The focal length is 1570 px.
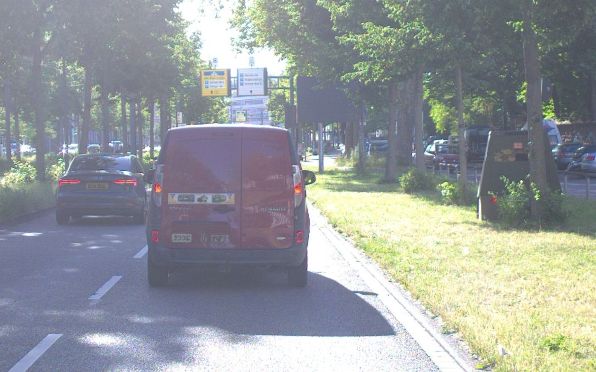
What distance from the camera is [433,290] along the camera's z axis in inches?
623

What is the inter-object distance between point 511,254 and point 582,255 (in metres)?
0.99

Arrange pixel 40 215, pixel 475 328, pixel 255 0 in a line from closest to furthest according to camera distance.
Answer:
pixel 475 328
pixel 40 215
pixel 255 0

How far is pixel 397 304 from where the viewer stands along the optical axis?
15797mm

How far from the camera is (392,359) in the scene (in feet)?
37.9

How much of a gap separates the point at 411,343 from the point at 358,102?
5904cm

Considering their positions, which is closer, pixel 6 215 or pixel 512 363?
pixel 512 363

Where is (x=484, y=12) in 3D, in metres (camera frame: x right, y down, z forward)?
(4.07, -3.77, 34.27)

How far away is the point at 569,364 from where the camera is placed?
10449 mm

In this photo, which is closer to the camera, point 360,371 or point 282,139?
point 360,371

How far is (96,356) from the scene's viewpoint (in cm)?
1165

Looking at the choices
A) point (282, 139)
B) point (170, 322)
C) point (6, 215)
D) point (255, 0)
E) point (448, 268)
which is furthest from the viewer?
point (255, 0)

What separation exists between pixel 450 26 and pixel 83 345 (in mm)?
22808

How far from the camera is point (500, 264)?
19.6 metres

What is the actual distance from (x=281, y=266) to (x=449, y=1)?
18.9 m

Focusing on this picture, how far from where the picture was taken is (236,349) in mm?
12058

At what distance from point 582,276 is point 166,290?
4.77 metres

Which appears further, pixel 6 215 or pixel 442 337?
pixel 6 215

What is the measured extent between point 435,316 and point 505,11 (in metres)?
20.6

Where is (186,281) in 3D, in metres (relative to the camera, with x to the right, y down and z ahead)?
(-1.17, 1.00, 16.55)

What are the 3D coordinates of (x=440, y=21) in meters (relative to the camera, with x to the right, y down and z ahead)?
(3.09, -3.57, 34.27)

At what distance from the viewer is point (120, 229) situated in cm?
2911

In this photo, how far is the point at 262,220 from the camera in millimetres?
16020
